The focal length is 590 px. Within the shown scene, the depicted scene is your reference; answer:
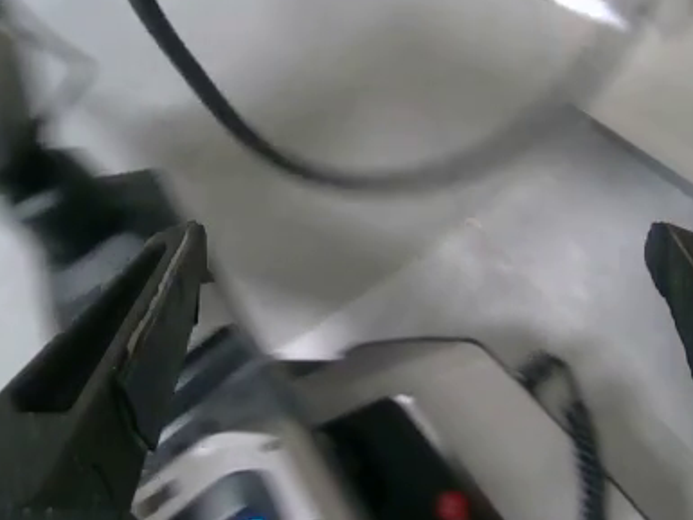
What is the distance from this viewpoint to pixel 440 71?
75.2 cm

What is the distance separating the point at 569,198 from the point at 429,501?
501mm

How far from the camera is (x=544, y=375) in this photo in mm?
754

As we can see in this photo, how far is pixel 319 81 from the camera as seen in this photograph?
2.366 ft

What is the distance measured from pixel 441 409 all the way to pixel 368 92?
1.343ft

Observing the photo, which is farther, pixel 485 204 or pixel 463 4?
pixel 485 204

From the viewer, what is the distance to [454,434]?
716mm

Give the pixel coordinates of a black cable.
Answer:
(240, 125)

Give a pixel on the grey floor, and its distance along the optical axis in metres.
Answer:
[533,272], 0.868 metres

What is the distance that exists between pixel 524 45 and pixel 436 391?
0.469 m

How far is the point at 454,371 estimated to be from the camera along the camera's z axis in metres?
0.740

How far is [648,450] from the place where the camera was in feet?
2.224

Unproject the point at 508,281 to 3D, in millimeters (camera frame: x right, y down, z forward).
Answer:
(248, 33, 882)

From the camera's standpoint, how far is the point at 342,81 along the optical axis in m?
0.727

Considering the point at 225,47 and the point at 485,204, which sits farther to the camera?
the point at 485,204

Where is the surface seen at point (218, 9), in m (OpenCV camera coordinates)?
(-0.135, -0.268, 0.637)

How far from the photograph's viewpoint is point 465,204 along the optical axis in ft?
3.165

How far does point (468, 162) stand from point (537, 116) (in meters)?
0.121
